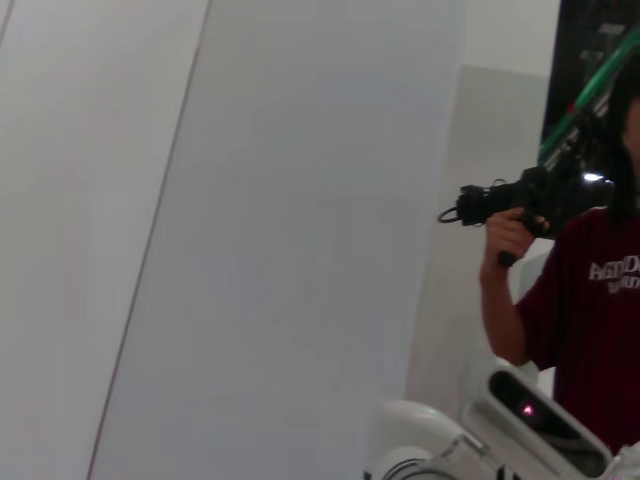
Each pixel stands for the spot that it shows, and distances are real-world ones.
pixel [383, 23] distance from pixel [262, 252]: 37.3 cm.
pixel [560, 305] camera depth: 112.8 cm.
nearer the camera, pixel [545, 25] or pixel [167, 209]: Pixel [167, 209].
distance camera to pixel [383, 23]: 88.0 cm.
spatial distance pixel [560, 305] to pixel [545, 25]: 121.5 cm.
